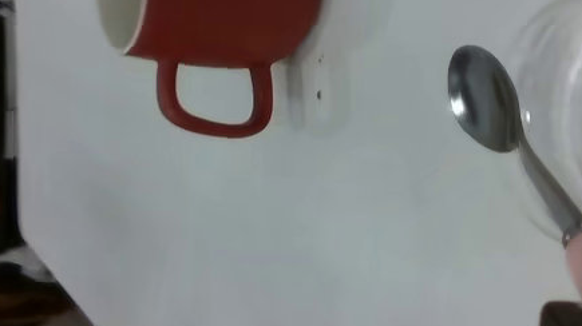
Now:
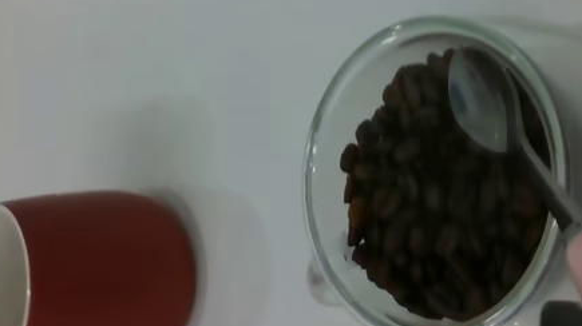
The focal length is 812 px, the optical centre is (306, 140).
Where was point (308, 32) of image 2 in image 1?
out of view
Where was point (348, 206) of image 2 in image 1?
out of view
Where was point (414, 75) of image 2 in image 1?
out of view
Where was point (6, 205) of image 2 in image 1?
out of view
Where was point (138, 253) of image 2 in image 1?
out of view
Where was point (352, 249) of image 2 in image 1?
out of view
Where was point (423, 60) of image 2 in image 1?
out of view
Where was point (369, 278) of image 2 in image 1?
out of view
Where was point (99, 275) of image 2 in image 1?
out of view
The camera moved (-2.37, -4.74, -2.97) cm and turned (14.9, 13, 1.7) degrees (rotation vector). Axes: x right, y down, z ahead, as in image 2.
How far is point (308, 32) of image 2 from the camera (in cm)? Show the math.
In image 1: out of view, so can't triangulate
Depth ≈ 36.1 cm
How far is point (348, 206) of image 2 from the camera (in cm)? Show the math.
In image 1: out of view, so can't triangulate
Depth ≈ 24.3 cm
